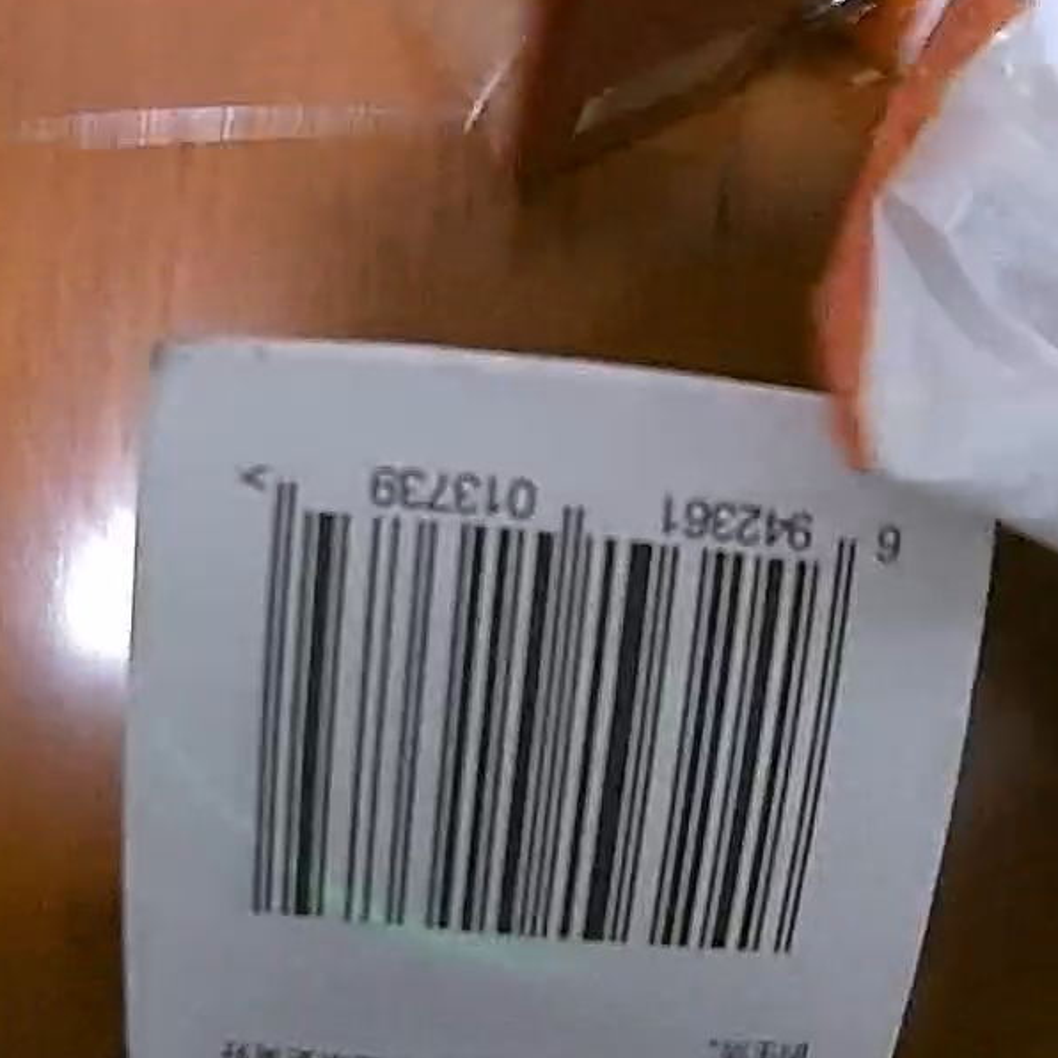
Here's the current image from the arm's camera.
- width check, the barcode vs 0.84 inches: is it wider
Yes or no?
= yes
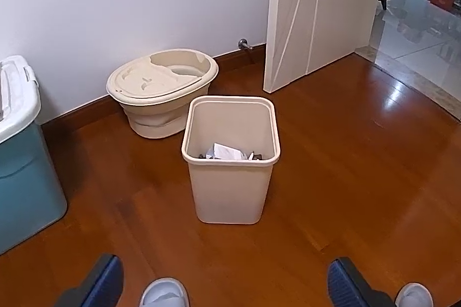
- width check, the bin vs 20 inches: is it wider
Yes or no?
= no
